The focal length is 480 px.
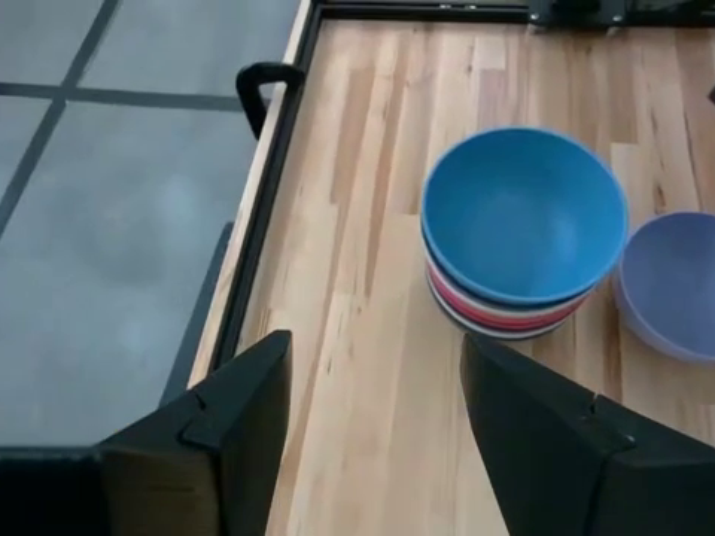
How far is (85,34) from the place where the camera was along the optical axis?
2.173 metres

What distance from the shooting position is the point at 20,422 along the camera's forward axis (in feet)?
4.704

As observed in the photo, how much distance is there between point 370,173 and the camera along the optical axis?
63.0cm

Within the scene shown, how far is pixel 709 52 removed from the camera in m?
0.663

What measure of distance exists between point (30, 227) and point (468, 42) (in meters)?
1.728

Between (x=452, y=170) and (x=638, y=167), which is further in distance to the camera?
(x=638, y=167)

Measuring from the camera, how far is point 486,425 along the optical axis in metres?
0.092

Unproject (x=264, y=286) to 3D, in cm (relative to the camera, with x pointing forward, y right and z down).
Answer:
(57.5, -11.2, 2.2)

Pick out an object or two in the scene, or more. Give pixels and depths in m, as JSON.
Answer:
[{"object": "lavender bowl", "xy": [708, 286], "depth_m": 0.500}]

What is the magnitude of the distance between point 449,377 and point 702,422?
0.244 metres

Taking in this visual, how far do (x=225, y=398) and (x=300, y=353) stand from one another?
1.552 ft

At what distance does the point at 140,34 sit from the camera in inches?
84.25

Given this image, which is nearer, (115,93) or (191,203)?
(191,203)

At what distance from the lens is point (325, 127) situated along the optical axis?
0.668 meters

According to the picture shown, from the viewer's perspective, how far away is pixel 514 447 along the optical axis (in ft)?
0.264

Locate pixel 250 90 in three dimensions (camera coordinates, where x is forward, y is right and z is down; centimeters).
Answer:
(68.9, -15.3, -25.6)

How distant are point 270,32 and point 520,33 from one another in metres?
1.635
